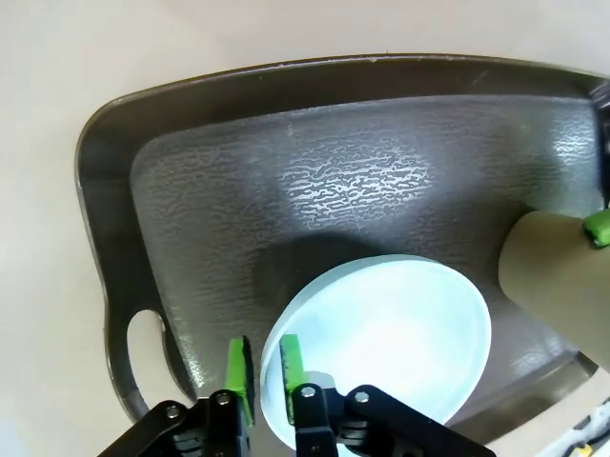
Input: Could you estimate how far point column 217, row 227 is from the camera? Report lengths in centimeters. Format: JSON
Output: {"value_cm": 17}
Input: What's the range from the camera to point column 72, row 373? Report lengths in centimeters. Format: JSON
Output: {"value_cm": 18}
Input: Camera-to-point column 309, row 348 range? Report lengths in centimeters. Format: JSON
Output: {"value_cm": 16}
Input: What's the length of the vector from point column 21, row 228 to point column 217, row 227? Report lengths in centimeters. Format: JSON
Output: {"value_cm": 12}
Input: Give the depth of point column 291, row 189 relative to the camera. Report lengths in centimeters. Format: JSON
Output: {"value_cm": 17}
Input: Distance from camera to point column 160, row 388: does it exceed 14 cm? Format: JSON
Output: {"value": true}
Input: Depth to point column 21, row 228, please. Report lengths in centimeters. Format: JSON
Output: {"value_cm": 16}
Input: Guess how far point column 346, row 297 is from the lens. Report lengths in centimeters. Format: JSON
Output: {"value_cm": 16}
